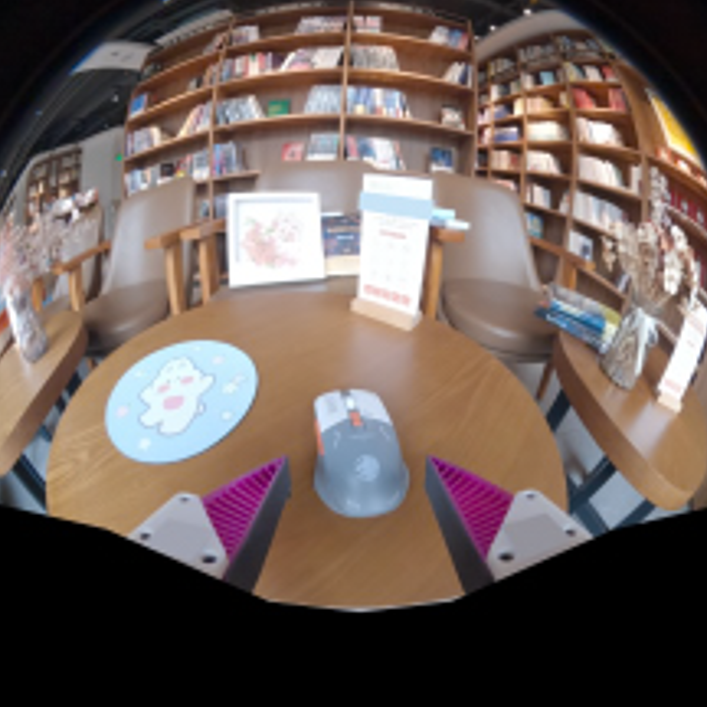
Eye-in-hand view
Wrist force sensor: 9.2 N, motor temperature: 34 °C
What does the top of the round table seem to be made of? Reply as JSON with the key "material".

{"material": "wood"}

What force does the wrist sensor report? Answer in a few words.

9.2 N

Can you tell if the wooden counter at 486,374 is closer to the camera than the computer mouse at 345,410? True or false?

False

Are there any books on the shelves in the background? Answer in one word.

Yes

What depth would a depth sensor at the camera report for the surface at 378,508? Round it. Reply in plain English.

The camera is 18 cm from the surface at 378,508.

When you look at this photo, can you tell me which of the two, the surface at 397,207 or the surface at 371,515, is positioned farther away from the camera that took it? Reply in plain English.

The surface at 397,207 sits farther back.

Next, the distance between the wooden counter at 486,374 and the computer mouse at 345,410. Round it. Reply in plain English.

Best guess: 20 cm.

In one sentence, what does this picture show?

A gripper with pink-lined fingers reaches toward a grey computer mouse on a round wooden table, beside a light-blue round mat, with chairs and full bookshelves behind.

